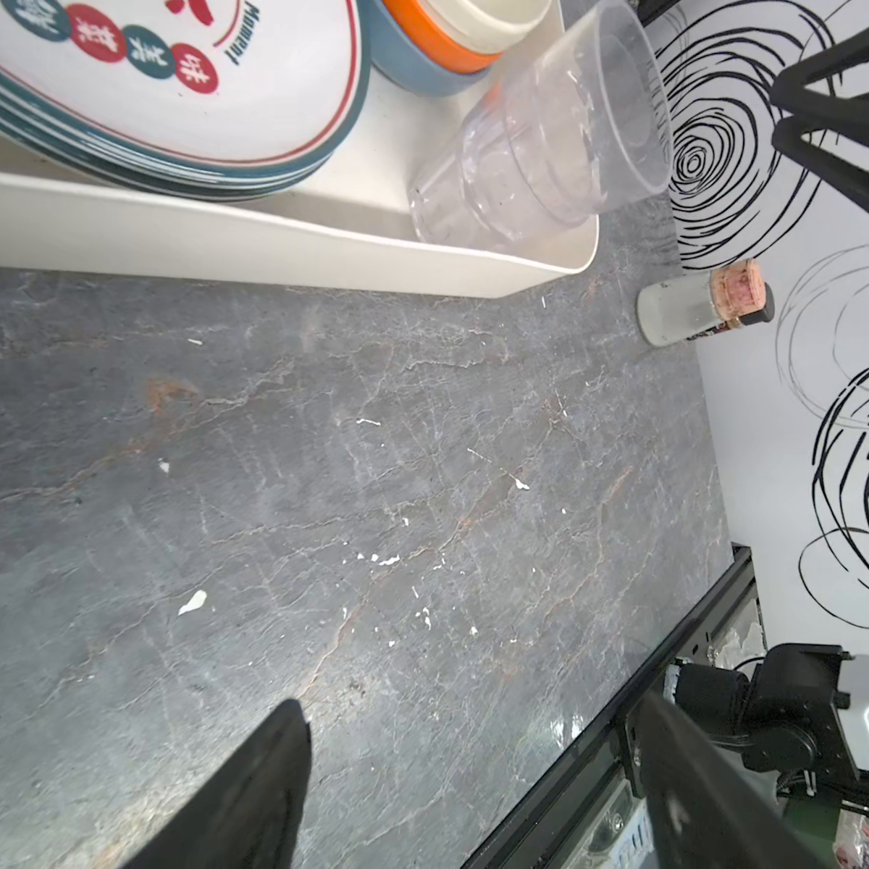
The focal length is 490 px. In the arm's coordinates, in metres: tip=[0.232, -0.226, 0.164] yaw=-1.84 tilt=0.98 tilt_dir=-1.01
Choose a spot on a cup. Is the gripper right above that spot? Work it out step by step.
Cup: pixel (557, 152)
Going straight down, the gripper lands at: (202, 630)
Error right in the picture ≈ 0.102 m
Error up in the picture ≈ 0.206 m
Picture right, in the arm's axes = (cos(yaw), sin(yaw)) = (cos(-1.84), sin(-1.84)) = (-0.266, -0.964)
Picture up, in the arm's axes = (-sin(yaw), cos(yaw)) = (0.964, -0.266)
Move = error right × picture right + error up × picture up = 0.102 × (-0.266, -0.964) + 0.206 × (0.964, -0.266) = (0.171, -0.153) m
Goal = tip + move = (0.232, -0.226) + (0.171, -0.153) = (0.403, -0.379) m
Length of the move = √(0.171² + (-0.153)²) = 0.229 m
Lined up (within 0.02 m)? 0.229 ≥ 0.02, so no
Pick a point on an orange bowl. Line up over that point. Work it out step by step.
Orange bowl: pixel (426, 34)
Going straight down, the gripper lands at: (202, 630)
Error right in the picture ≈ 0.065 m
Error up in the picture ≈ 0.286 m
Picture right, in the arm's axes = (cos(yaw), sin(yaw)) = (cos(-1.84), sin(-1.84)) = (-0.266, -0.964)
Picture up, in the arm's axes = (-sin(yaw), cos(yaw)) = (0.964, -0.266)
Move = error right × picture right + error up × picture up = 0.065 × (-0.266, -0.964) + 0.286 × (0.964, -0.266) = (0.258, -0.139) m
Goal = tip + move = (0.232, -0.226) + (0.258, -0.139) = (0.490, -0.365) m
Length of the move = √(0.258² + (-0.139)²) = 0.293 m
Lined up already (within 0.02 m)? 0.293 ≥ 0.02, so no
